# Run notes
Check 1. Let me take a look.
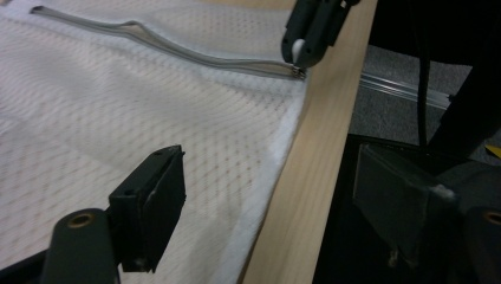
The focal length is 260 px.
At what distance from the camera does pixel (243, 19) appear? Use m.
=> 0.236
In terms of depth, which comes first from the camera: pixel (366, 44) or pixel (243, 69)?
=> pixel (243, 69)
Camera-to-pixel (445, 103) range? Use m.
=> 0.857
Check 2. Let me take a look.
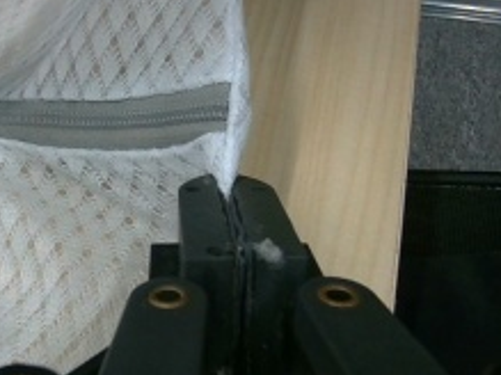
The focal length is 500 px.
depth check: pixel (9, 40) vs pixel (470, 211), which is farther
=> pixel (470, 211)
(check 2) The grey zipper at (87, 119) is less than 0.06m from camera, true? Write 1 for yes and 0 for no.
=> 0
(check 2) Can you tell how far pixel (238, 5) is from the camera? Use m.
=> 0.145
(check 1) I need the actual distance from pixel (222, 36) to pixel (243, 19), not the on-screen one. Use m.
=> 0.032
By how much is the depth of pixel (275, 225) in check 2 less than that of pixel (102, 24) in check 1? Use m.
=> 0.135
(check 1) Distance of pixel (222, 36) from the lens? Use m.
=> 0.221
